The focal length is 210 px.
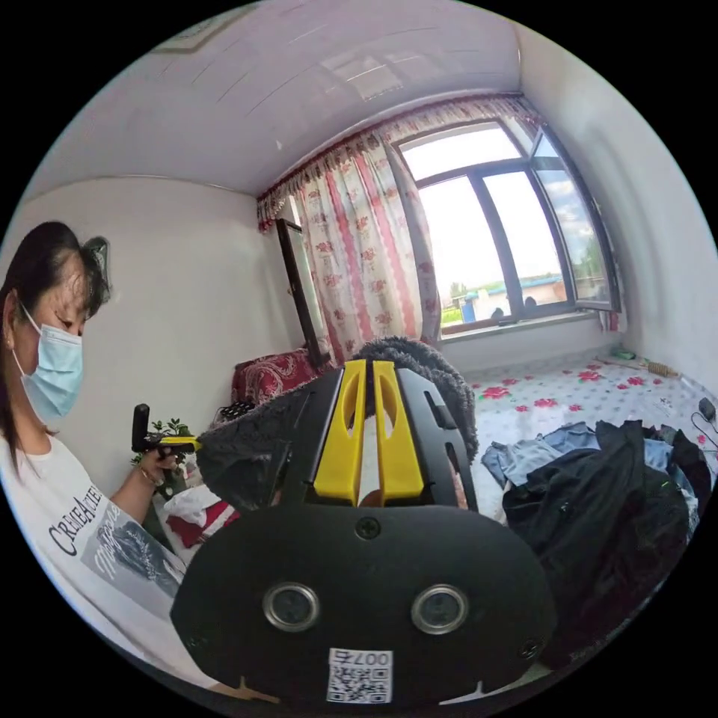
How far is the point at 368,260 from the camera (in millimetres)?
1860

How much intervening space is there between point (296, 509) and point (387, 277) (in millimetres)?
2025

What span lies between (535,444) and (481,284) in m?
1.58

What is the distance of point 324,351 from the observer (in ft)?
7.09

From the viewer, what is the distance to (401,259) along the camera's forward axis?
1727mm

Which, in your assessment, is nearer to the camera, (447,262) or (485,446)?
(485,446)

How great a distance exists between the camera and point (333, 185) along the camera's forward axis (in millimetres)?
1716

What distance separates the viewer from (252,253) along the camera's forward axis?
211.9 centimetres

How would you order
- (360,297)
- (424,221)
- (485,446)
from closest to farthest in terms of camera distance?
(485,446) → (424,221) → (360,297)

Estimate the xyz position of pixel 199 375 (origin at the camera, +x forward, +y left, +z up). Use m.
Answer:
(1.590, 1.481, -0.067)

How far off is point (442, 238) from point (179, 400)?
9.222 ft

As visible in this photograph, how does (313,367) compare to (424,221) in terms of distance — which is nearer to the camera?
(424,221)

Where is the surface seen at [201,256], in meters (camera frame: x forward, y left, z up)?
(1.591, 1.624, 1.136)

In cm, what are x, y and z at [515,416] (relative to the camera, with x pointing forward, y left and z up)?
(101.3, -89.3, -27.6)

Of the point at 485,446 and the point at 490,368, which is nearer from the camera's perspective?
the point at 485,446

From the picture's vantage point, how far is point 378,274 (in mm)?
1871

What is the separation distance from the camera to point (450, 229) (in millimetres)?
1658

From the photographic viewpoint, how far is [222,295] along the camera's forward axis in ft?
5.98

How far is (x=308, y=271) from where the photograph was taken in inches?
83.48

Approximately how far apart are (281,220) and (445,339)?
1978mm

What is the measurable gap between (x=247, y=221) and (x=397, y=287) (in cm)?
207.1

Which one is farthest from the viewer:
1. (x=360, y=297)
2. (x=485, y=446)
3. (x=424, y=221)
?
(x=360, y=297)

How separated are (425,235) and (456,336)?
923mm
